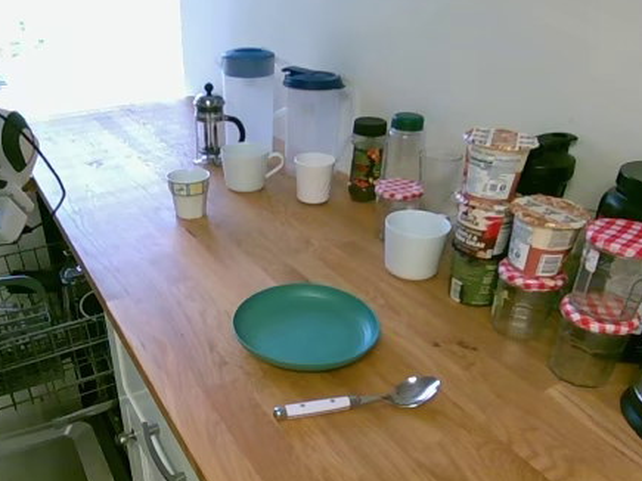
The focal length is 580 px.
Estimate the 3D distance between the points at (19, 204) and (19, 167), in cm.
7.3
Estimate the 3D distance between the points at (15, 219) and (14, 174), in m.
0.112
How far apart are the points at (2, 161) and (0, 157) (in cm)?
1.2
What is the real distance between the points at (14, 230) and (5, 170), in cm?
13.0
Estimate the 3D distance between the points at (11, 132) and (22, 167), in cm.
7.4
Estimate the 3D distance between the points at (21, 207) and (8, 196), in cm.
2.9
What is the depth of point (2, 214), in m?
0.947
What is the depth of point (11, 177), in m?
1.029
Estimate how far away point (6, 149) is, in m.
0.966
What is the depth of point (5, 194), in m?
0.971
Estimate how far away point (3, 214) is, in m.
0.946
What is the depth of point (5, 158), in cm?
97.7
